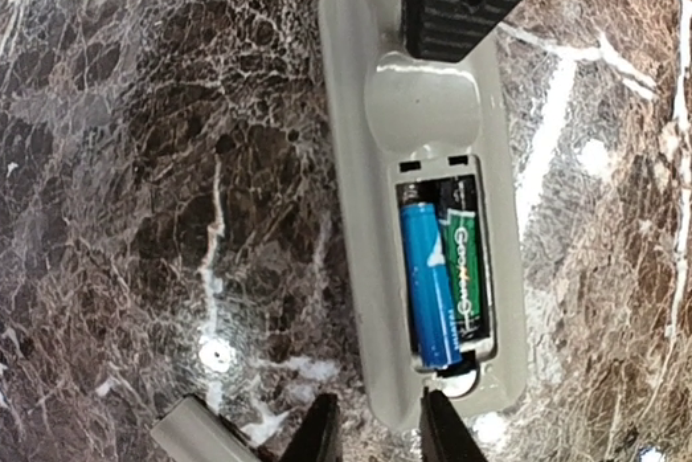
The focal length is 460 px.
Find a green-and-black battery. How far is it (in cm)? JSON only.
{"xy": [463, 262], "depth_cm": 11.6}
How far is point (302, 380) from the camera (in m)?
0.130
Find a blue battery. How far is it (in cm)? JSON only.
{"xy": [432, 281], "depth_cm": 11.3}
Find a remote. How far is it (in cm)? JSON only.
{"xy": [363, 182], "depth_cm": 11.6}
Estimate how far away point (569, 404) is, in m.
0.139
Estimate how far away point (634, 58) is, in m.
0.145
